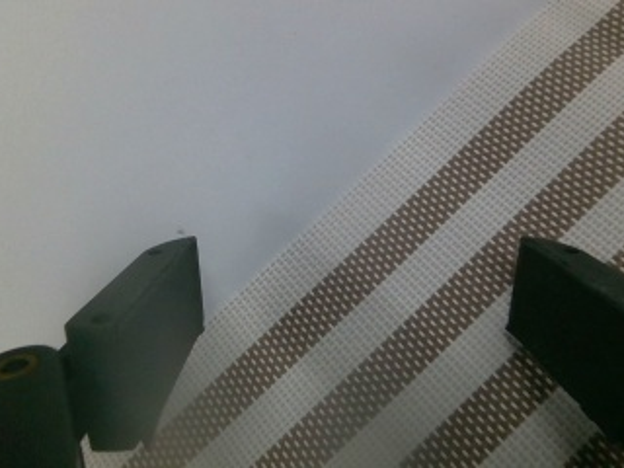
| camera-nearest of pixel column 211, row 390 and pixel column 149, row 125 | pixel column 211, row 390 |
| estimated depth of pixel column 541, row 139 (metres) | 0.114 |
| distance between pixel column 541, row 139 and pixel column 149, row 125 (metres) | 0.122 |
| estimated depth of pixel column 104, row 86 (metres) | 0.154 |
